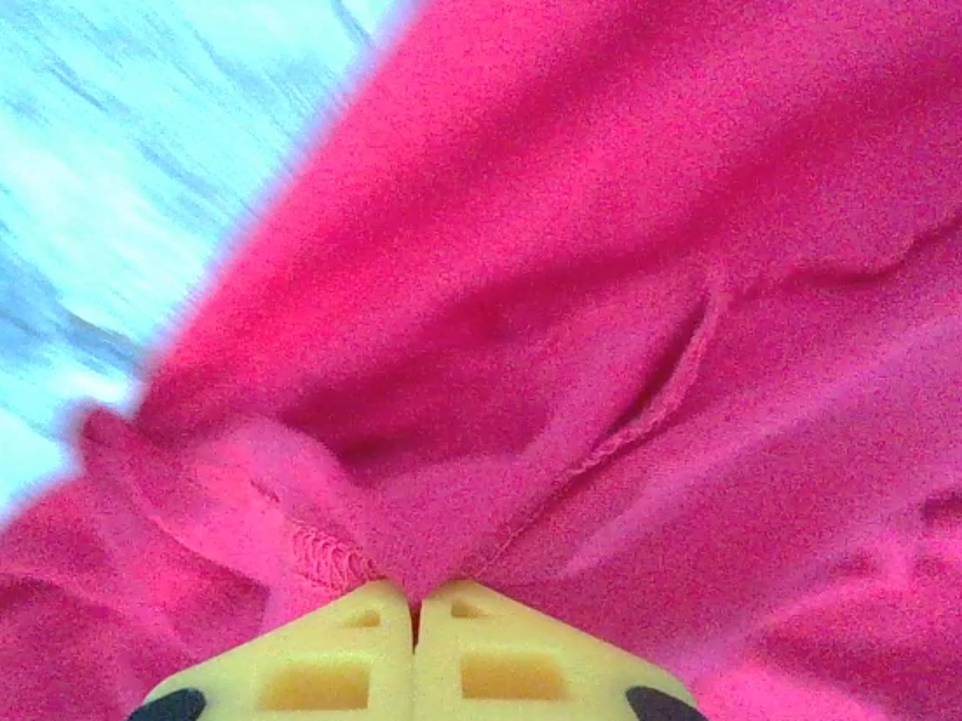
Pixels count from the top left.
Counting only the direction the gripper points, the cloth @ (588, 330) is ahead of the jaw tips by 0.093 m.
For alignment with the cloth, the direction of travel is right.
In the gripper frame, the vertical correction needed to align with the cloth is 0.003 m up.
